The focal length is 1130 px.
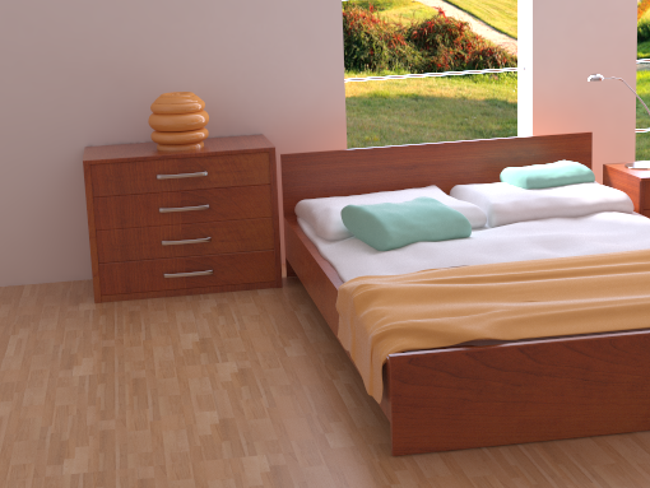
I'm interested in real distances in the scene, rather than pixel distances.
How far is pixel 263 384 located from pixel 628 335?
1207mm

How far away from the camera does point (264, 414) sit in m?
3.54

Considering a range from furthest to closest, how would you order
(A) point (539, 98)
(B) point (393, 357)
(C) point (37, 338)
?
(A) point (539, 98)
(C) point (37, 338)
(B) point (393, 357)

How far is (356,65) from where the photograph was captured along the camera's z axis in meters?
7.30

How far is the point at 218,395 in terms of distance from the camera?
3705mm

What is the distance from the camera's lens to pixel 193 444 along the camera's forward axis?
333 centimetres

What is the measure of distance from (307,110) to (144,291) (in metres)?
1.13

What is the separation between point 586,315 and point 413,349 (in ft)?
1.78

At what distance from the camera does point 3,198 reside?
502 cm

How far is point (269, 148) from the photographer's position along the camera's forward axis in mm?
4782

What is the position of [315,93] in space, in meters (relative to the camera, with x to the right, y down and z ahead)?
(-0.04, -0.69, 5.18)

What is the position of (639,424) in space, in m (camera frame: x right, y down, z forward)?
(0.89, 0.52, 3.32)

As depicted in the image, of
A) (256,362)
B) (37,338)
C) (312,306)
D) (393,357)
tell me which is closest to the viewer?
(393,357)

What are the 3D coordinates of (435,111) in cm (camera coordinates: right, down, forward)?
(72, -87, 746)

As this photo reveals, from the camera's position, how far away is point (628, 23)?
212 inches

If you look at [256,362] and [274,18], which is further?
[274,18]

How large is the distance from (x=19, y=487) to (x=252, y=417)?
766mm

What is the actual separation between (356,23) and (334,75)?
2166 mm

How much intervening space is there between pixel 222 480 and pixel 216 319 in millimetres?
1484

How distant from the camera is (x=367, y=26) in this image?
23.8 feet

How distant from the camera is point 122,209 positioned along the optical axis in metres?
4.73

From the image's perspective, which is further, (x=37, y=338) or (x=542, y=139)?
(x=542, y=139)

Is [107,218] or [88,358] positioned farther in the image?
[107,218]
